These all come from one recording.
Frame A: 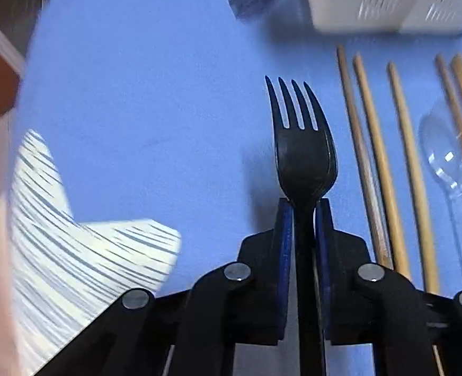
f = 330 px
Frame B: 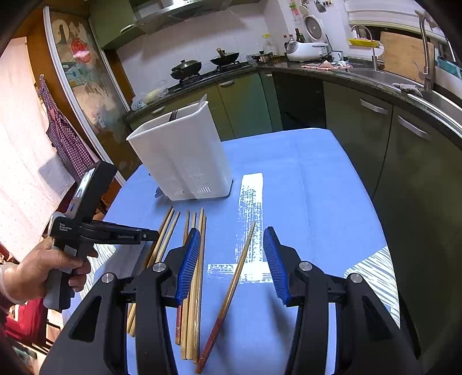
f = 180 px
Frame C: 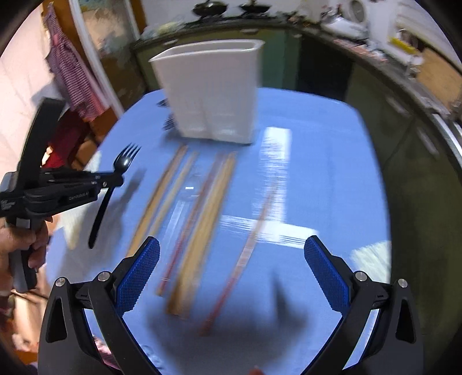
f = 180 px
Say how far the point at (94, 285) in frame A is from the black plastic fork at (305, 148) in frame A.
14.8 cm
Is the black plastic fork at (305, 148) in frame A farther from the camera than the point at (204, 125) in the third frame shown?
Nope
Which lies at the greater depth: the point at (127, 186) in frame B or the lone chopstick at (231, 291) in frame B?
The point at (127, 186) in frame B
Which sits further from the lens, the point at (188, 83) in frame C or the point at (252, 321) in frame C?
The point at (188, 83) in frame C
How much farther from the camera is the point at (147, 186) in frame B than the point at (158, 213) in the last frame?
20.3 cm
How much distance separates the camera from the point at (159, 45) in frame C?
101.8 cm
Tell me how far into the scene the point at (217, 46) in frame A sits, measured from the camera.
21.1 cm
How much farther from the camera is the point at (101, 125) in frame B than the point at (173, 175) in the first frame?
81.9 cm
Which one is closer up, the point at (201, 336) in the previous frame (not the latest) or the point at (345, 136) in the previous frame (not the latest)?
The point at (201, 336) in the previous frame (not the latest)
